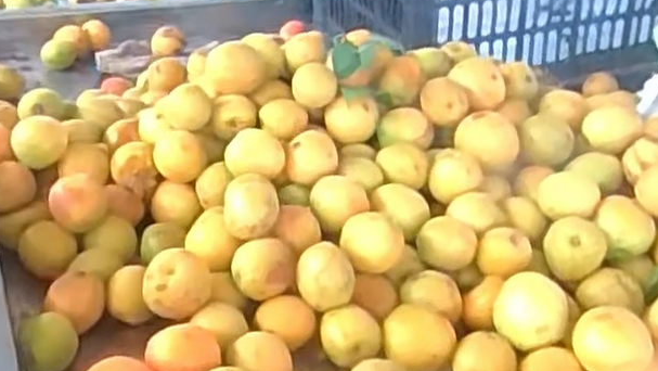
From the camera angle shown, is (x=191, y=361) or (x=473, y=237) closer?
(x=191, y=361)

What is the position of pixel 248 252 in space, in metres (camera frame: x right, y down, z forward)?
(-0.059, 0.049, 0.589)

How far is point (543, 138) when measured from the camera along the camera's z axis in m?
0.723

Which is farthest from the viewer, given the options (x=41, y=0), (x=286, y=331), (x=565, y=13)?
(x=41, y=0)

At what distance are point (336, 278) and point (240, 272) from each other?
71mm

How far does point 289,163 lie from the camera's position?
2.183 feet

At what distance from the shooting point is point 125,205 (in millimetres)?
704

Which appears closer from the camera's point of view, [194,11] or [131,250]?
[131,250]

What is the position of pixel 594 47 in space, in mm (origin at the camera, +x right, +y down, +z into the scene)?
(347, -183, 1081)

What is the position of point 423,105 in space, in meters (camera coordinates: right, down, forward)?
(0.084, -0.072, 0.730)

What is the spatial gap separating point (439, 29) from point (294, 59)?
0.305 m

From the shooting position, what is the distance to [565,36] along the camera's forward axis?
1065mm

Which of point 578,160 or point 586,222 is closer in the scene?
point 586,222

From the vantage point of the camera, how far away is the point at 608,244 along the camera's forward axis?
25.29 inches

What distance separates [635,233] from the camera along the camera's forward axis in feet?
2.142

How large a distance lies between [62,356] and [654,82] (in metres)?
0.678

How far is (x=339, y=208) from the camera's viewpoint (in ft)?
2.085

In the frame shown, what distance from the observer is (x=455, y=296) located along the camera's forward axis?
607 mm

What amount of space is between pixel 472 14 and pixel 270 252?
51.4cm

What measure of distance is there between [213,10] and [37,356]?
0.801 meters

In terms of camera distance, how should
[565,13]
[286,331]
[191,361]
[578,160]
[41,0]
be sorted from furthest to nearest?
1. [41,0]
2. [565,13]
3. [578,160]
4. [286,331]
5. [191,361]

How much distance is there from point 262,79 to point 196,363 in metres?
0.313

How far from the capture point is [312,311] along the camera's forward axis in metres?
0.580
